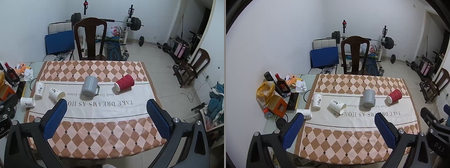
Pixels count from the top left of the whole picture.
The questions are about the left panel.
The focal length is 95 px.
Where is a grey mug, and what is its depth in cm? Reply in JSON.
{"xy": [90, 86], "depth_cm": 50.5}
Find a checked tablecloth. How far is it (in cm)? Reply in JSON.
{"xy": [107, 129], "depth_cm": 41.9}
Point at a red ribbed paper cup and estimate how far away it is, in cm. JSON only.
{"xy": [124, 83], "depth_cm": 55.7}
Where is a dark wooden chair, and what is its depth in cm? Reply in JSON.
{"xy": [90, 38], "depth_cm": 113.2}
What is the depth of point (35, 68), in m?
0.637
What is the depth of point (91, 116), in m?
0.457
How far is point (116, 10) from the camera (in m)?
1.867
